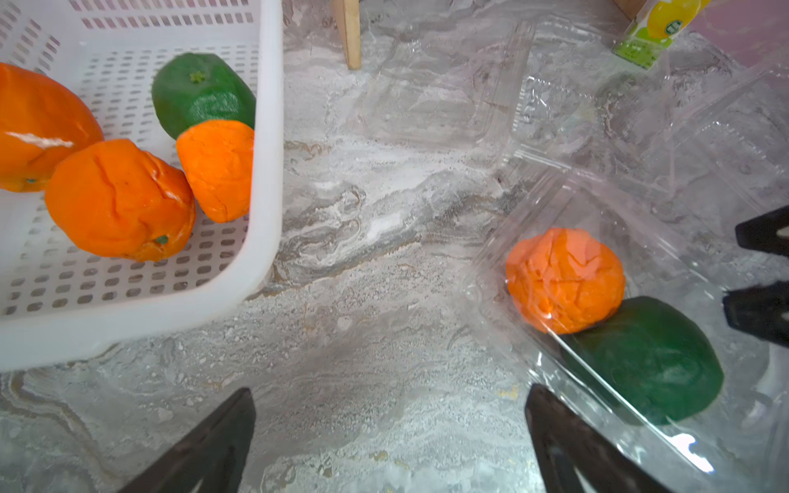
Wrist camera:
distance left right from fingers to the large orange at 119,199?
Options: left: 15.5 centimeters | right: 15.5 centimeters
-> left: 15.5 centimeters
How far is the white basket at 121,35 laterally from where the fingertips are?
Options: right: 27.7 centimeters | left: 27.7 centimeters
-> left: 27.7 centimeters
How far am I from the green fruit at 198,91, measured at the fingertips?
Options: 67.3 centimeters | 23.1 centimeters | 39.4 centimeters
-> 23.1 centimeters
Determine the vertical component, in the gripper camera image, of the large orange at 119,199's offset from the gripper's pointing line.
Options: up: 3.7 centimeters | down: 3.7 centimeters
-> up: 3.7 centimeters
